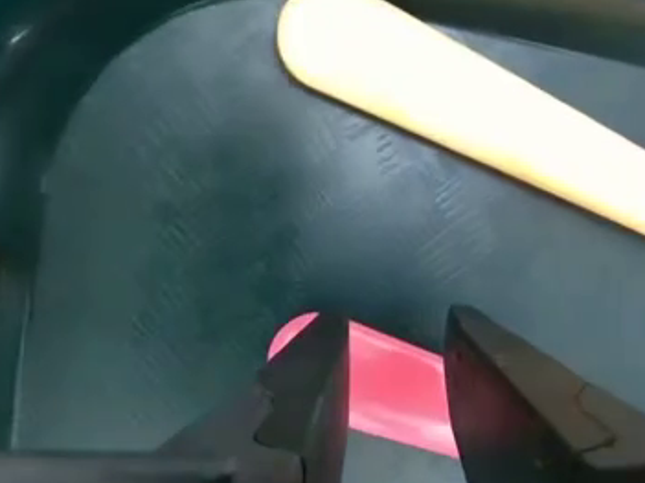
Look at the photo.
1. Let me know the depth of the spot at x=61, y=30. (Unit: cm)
Approximately 9.9 cm.
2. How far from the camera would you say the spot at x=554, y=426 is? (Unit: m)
The camera is 0.063 m from the spot at x=554, y=426.
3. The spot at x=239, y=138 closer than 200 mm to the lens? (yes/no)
Yes.
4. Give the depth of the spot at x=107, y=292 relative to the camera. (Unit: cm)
Roughly 11.4 cm.
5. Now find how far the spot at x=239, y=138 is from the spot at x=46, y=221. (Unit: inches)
I'd say 1.5 in.
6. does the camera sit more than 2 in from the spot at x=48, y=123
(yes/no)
Yes.
